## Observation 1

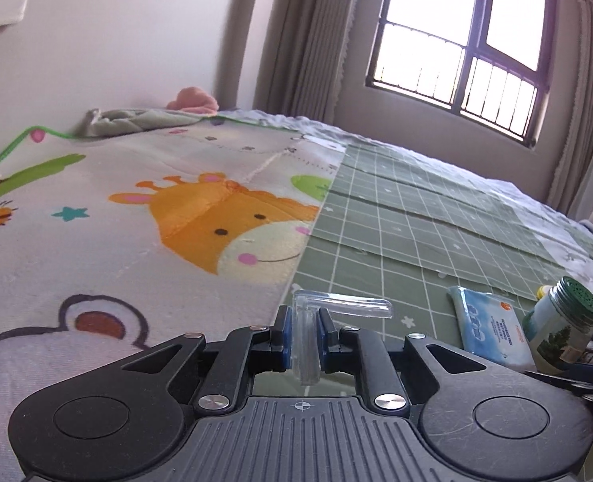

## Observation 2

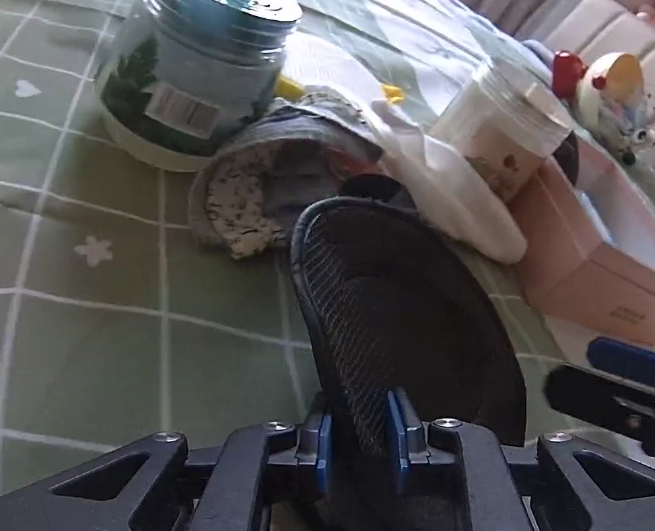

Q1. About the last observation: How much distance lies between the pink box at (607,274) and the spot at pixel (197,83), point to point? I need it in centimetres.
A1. 26.7 centimetres.

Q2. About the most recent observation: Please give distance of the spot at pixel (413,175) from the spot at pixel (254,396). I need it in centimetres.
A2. 16.0 centimetres.

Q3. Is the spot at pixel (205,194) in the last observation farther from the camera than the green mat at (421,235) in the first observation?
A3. No.

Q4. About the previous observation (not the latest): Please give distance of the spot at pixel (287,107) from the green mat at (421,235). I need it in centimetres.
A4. 178.0 centimetres.

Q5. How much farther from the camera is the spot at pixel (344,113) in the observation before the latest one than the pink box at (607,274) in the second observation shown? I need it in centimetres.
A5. 165.6 centimetres.

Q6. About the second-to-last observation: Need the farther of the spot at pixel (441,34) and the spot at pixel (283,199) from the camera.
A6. The spot at pixel (441,34).

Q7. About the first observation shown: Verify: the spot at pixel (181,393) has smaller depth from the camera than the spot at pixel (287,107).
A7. Yes.

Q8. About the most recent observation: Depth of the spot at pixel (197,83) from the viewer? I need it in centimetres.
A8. 18.4 centimetres.

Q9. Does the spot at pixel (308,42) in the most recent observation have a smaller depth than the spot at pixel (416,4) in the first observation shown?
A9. Yes.

